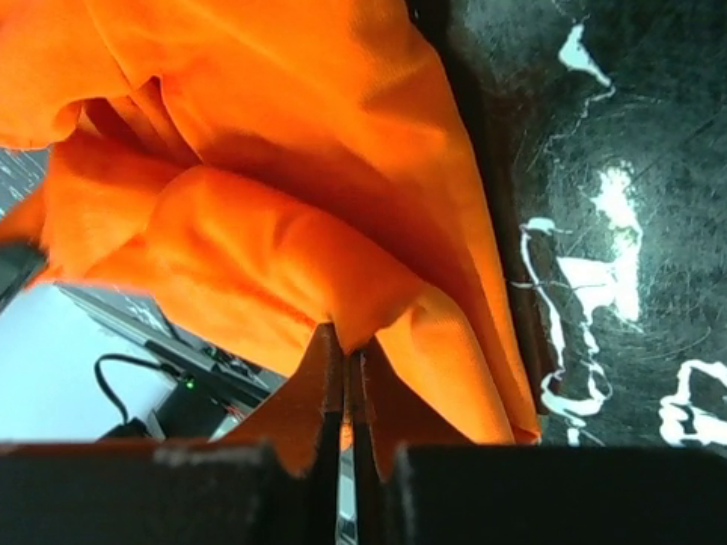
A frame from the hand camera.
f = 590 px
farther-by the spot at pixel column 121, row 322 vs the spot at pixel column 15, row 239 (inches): 17.5
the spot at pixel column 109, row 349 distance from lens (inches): 34.5
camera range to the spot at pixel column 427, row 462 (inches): 1.3
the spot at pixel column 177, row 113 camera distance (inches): 6.3
